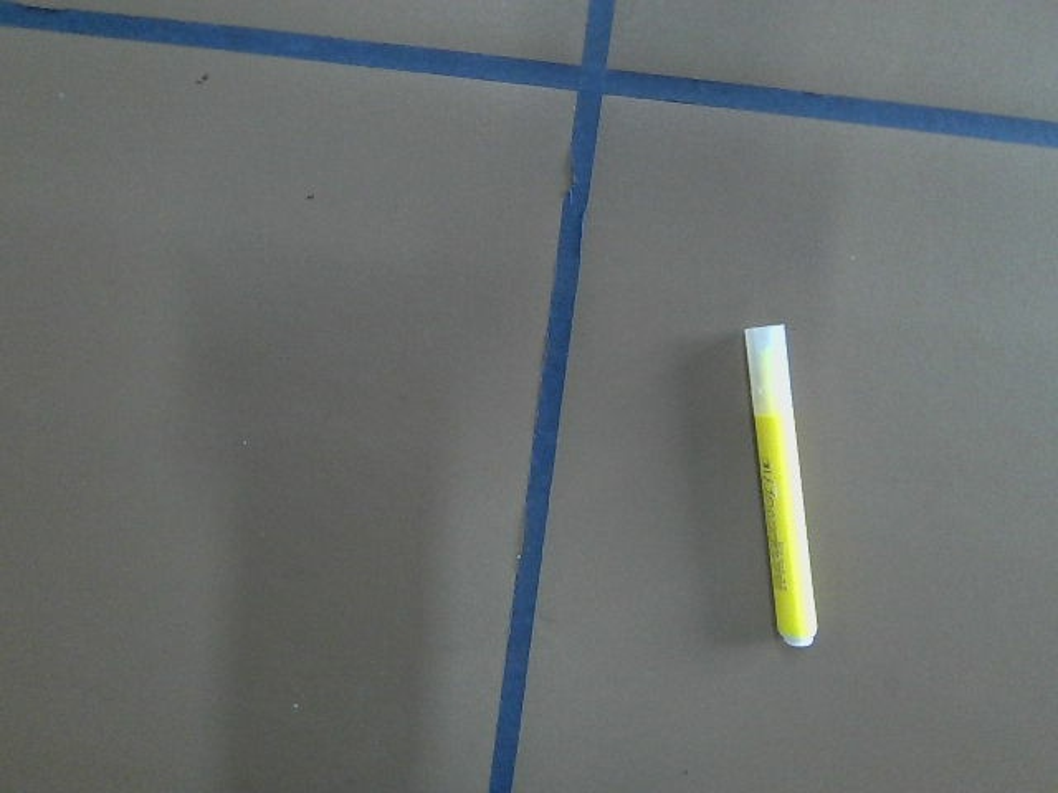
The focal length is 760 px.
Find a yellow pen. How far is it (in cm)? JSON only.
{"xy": [766, 342], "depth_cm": 31.2}
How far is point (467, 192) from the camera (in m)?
0.316
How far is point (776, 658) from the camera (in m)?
0.326
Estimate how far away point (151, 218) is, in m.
0.319
